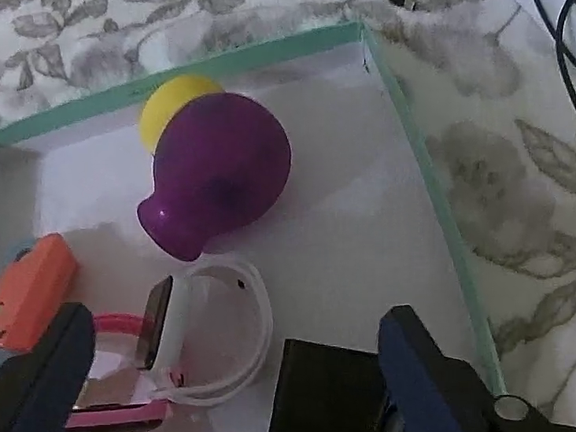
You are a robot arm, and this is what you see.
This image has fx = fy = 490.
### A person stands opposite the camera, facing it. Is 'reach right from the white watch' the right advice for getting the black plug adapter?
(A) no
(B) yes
A

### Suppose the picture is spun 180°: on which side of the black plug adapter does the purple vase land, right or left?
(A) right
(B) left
A

